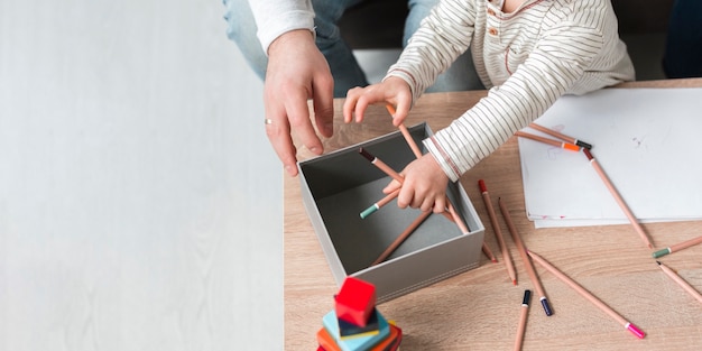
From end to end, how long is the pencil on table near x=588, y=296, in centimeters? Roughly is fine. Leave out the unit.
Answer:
16
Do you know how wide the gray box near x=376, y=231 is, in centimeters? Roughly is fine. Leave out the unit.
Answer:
21
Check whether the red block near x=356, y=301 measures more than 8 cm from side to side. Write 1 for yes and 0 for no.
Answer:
0
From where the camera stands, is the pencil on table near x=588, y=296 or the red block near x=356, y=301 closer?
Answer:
red block
